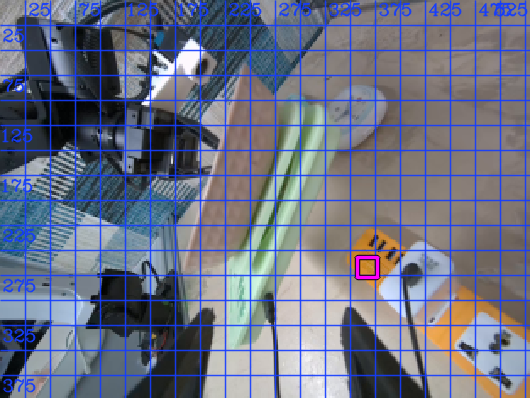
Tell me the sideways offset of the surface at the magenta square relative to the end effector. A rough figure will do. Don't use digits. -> right: nine centimetres
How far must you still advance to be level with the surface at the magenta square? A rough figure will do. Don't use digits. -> twelve centimetres
